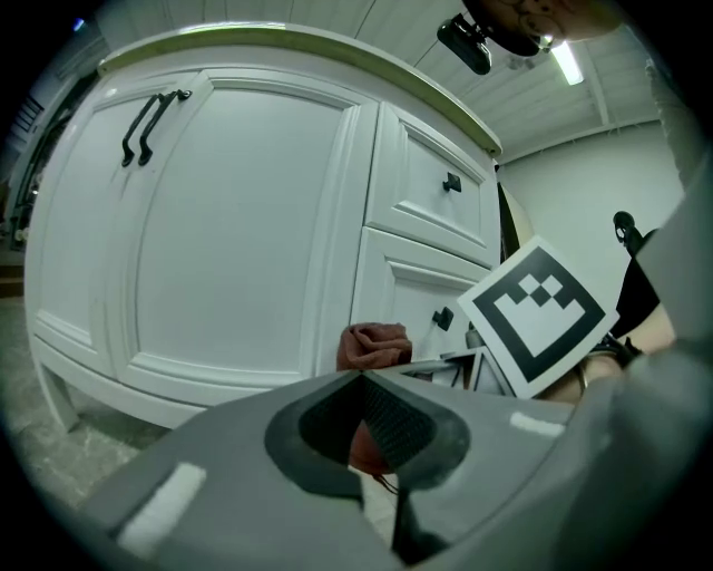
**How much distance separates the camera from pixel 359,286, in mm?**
182 mm from the camera.

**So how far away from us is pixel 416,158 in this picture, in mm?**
It's roughly 212 mm from the lens.

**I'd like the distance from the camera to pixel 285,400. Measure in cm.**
It's roughly 6.5 cm from the lens.

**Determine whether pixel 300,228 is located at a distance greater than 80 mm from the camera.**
Yes.

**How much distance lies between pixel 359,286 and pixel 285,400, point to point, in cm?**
roughly 13.3 cm

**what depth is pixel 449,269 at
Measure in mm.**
That's 236 mm.

